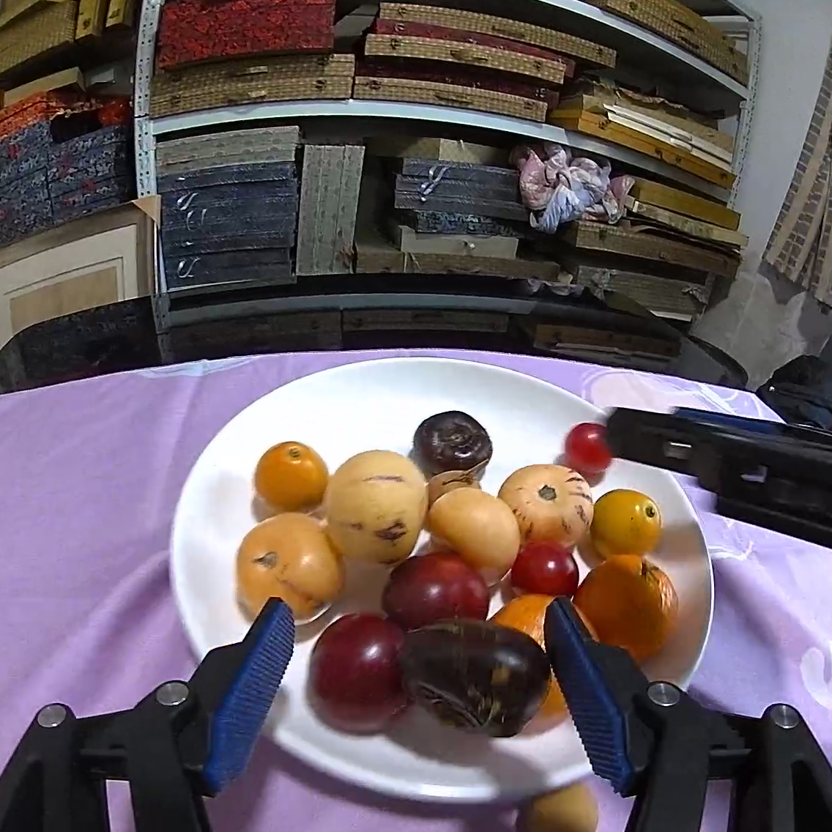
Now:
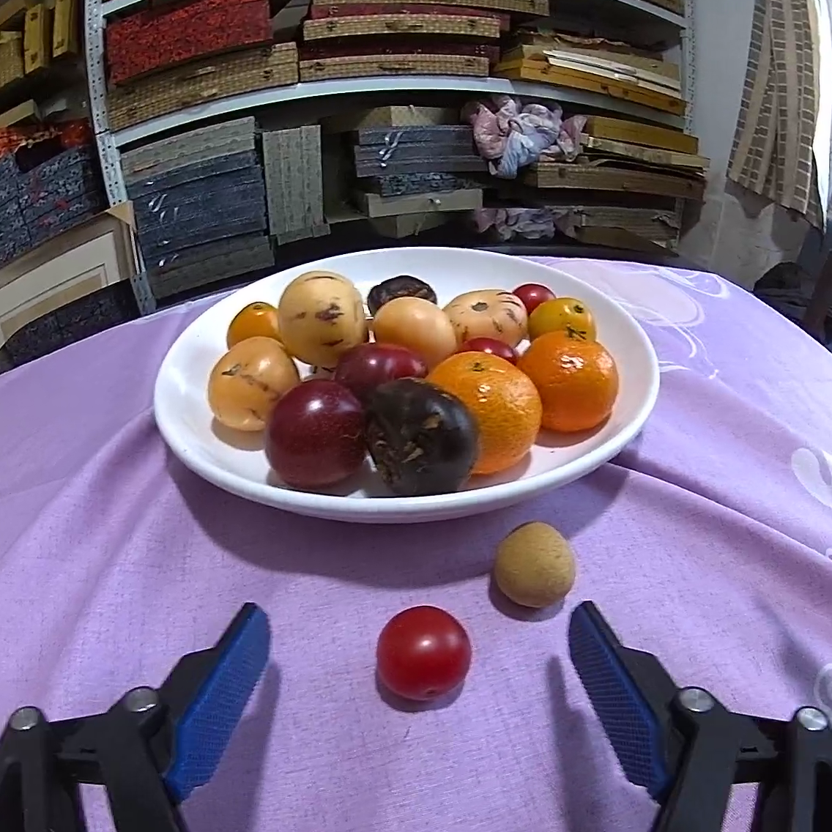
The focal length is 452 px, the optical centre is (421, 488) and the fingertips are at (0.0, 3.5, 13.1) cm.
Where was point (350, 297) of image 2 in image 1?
[416, 506]
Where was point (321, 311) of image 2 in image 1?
[383, 529]
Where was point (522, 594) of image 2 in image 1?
out of view
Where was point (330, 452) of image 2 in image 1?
[380, 706]
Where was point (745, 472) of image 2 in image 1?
[760, 681]
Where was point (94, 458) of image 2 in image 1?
[101, 607]
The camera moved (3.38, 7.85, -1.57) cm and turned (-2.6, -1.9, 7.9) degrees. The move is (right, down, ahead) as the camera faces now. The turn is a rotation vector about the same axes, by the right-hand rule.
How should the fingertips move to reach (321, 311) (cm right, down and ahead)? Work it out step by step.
In image 1: (383, 529)
Lens distortion: small
With the camera's turn undone = (383, 529) rotated by (2.6, 1.9, -7.9) degrees = (403, 512)
Shift in y = 512 - 311 = 201 px
Pixels from centre = 512 - 488 = 24 px
Depth = (focal length · move down - pixels from centre · move ahead) / shift = (452 · 7.85 - 24 · (-1.57)) / 201 = (3548.2 - (-37.68)) / 201 = 3585.88 / 201 = 17.8 cm
Right of the camera ≈ -4.2 cm
Down from the camera ≈ -7.6 cm
Offset = (right, down, depth) - fingertips = (-4.2, -7.6, 17.8) - (0.0, 3.5, 13.1) = (-4.2, -11.1, 4.7) cm
If I closed now, would that point be between the fingertips? no
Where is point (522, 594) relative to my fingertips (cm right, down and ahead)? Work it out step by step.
In image 1: out of view, so can't triangulate
Depth ≈ 13.7 cm
Right of the camera ≈ 3.2 cm
Down from the camera ≈ 3.3 cm
Offset = (right, down, depth) - fingertips = (3.2, 3.3, 13.7) - (0.0, 3.5, 13.1) = (3.2, -0.2, 0.6) cm
If I closed now, would that point be between the fingertips? maybe
